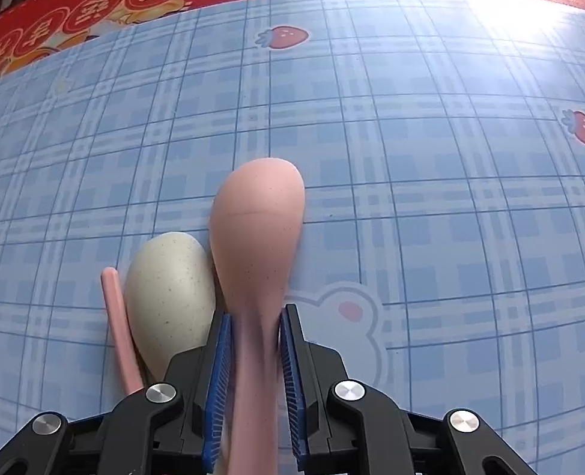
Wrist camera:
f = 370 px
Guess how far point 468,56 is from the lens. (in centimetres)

17.6 cm.

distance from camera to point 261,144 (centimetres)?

16.6 cm.

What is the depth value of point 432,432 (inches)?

2.8 in.

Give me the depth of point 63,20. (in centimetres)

27.0 cm.

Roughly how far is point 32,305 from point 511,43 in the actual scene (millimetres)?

308 mm.

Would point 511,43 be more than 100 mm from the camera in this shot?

Yep.

